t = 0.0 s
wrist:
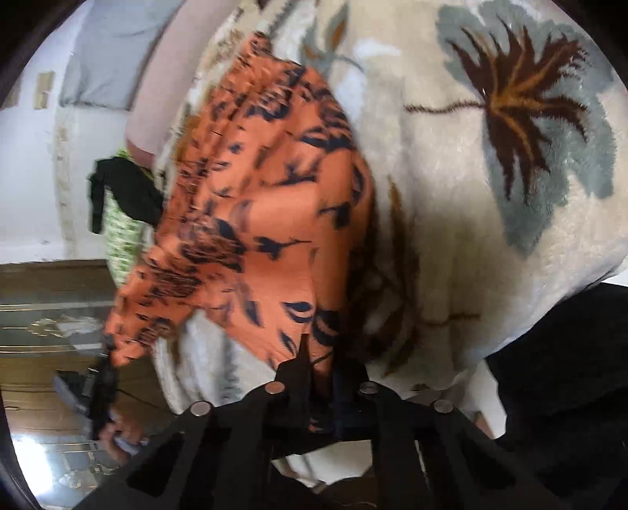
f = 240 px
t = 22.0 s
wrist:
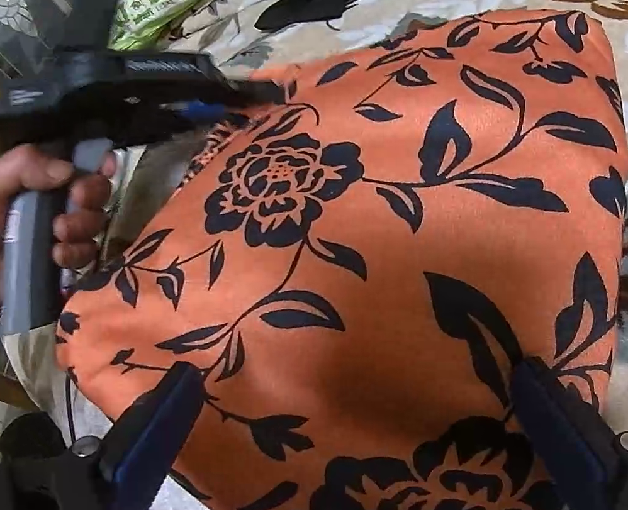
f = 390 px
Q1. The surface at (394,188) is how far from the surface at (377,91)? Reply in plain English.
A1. ~0.059 m

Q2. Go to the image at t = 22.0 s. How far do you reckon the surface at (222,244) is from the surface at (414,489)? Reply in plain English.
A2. It comes to 0.123 m.

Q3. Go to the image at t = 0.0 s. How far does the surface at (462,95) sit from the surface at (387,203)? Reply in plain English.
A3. I get 0.080 m.

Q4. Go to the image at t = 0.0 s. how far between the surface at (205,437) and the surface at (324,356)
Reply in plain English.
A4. Around 0.061 m.

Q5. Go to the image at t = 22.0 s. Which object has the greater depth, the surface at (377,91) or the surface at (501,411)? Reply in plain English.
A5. The surface at (377,91) sits farther back.

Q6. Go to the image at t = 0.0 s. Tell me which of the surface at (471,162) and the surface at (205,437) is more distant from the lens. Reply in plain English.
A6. I'd go with the surface at (471,162).

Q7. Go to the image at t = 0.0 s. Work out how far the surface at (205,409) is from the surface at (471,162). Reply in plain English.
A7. That's roughly 0.153 m.

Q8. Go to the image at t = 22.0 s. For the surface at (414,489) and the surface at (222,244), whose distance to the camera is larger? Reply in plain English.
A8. Probably the surface at (222,244).

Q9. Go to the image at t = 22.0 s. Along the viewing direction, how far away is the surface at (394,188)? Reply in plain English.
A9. Approximately 0.143 m.

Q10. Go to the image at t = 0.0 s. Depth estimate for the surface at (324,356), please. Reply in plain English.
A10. 0.103 m or so.

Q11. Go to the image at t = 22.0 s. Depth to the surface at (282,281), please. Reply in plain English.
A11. That's 0.145 m.

